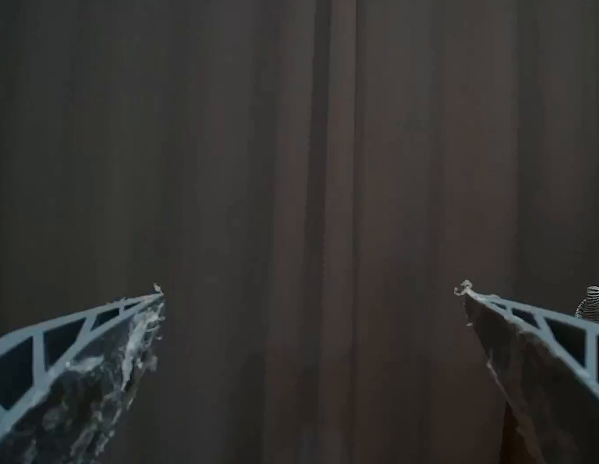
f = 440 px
In the real scene, the surface at (155,207) and the surface at (513,8) are separated by 96.7 cm, point to point.
In the real scene, the surface at (218,155) and the surface at (168,87) are separated by 19.5 cm, point to point.
In the real scene, the surface at (261,426) and the surface at (535,234) are separated by 80.4 cm, point to point.
